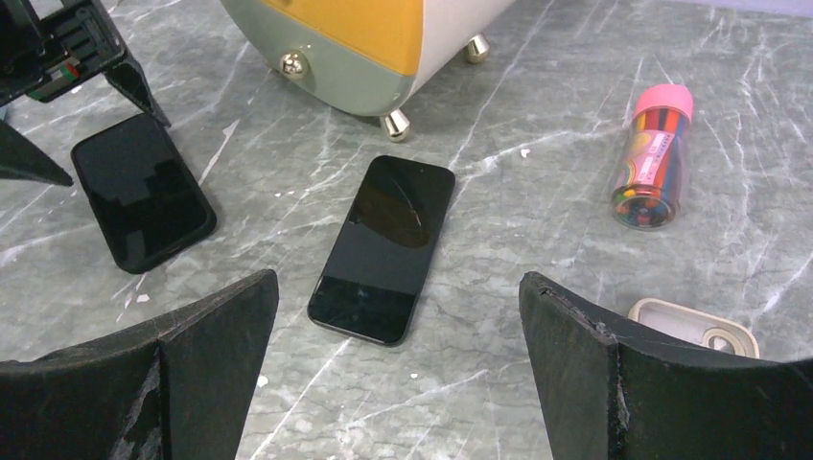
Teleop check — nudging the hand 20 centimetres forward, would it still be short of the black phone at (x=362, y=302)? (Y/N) N.
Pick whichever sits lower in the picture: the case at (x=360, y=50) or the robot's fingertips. The robot's fingertips are lower in the picture.
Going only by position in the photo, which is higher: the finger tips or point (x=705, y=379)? In the photo, the finger tips appear higher than point (x=705, y=379).
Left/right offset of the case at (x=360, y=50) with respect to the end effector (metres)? It's 0.03 metres to the left.
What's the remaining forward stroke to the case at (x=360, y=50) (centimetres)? The case at (x=360, y=50): 19 centimetres.
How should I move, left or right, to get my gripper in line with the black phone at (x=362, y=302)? Should be left.
